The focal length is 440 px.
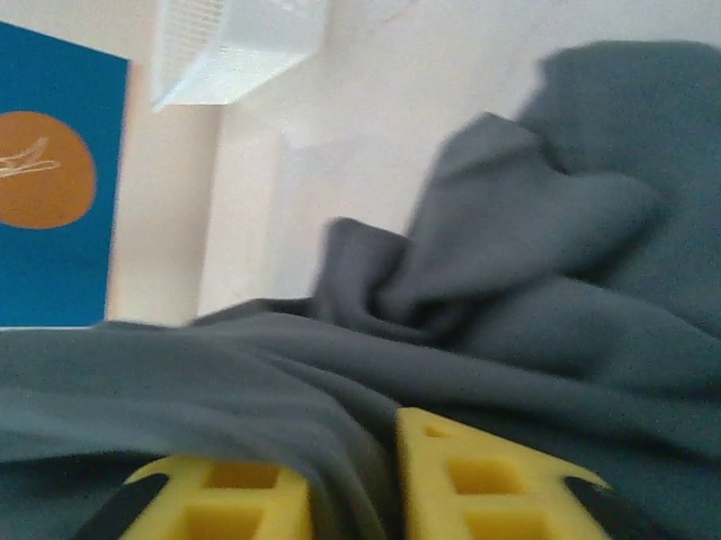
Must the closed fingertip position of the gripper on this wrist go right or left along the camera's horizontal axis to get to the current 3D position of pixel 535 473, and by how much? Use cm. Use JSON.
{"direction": "right", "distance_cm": 2.5}

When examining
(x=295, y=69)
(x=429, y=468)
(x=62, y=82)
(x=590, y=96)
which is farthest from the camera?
(x=62, y=82)

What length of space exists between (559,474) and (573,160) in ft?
0.492

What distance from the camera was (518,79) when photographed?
0.756ft

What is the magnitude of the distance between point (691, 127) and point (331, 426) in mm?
166

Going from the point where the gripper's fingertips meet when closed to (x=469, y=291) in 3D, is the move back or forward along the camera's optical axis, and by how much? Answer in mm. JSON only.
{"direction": "forward", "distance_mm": 61}

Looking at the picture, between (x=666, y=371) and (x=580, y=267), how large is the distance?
4.4 cm

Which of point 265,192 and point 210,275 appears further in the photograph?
point 210,275

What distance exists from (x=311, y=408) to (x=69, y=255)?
708 mm

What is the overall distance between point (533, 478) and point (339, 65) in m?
0.390

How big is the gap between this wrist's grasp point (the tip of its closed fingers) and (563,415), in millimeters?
53

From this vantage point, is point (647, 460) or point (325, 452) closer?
point (325, 452)

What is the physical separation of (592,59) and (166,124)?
2.174 ft

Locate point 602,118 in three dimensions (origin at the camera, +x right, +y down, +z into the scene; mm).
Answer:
(98, -61, 176)

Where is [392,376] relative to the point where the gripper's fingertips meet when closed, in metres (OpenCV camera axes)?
(0.007, -0.009, 0.010)

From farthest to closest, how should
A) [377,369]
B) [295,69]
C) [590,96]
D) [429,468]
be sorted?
[295,69], [590,96], [377,369], [429,468]

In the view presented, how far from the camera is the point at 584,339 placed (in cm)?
13.4

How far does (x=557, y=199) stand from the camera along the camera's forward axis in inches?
6.45

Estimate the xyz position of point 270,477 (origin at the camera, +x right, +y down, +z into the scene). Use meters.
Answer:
(-0.014, 0.032, 0.068)

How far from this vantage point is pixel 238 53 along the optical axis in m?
0.373

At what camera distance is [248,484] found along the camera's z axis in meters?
0.068

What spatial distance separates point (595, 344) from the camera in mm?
132

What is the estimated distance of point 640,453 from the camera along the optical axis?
11.5 centimetres

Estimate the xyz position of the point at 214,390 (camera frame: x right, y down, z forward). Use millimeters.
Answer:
(-26, 22, 80)

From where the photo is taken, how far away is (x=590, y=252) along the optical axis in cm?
15.3

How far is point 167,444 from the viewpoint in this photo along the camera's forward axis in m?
0.069

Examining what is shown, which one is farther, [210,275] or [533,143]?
[210,275]
